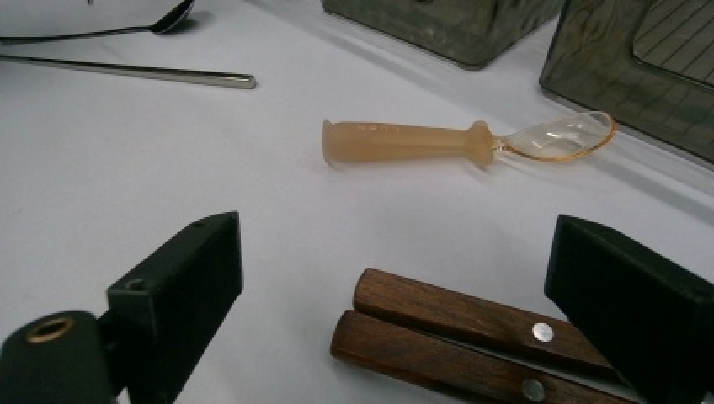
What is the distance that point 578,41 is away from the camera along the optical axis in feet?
0.55

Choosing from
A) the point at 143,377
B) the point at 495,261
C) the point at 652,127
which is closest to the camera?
the point at 143,377

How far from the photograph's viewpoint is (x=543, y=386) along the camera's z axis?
0.338 feet

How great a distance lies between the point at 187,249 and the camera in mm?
68

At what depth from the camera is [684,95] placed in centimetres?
14.8

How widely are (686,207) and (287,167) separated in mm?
171

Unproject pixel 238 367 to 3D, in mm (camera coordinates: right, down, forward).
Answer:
(-40, 57, 124)

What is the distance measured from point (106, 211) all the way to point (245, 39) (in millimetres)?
165

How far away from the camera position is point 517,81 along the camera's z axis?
0.677ft

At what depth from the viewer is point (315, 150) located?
0.19 m

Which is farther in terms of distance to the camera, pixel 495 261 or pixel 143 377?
pixel 495 261

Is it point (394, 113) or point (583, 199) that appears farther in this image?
point (394, 113)

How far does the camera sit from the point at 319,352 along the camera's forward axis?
0.410ft

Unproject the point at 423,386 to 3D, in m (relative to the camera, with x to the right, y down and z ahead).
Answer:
(0.020, 0.055, 0.109)

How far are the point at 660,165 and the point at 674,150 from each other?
0.038 feet

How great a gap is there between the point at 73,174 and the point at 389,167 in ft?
0.57

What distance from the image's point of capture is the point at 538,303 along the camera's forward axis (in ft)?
0.42

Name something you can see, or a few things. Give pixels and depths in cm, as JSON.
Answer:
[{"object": "amber plastic spoon", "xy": [438, 142], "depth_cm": 17.0}, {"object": "metal spoon", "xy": [164, 19], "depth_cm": 29.7}]
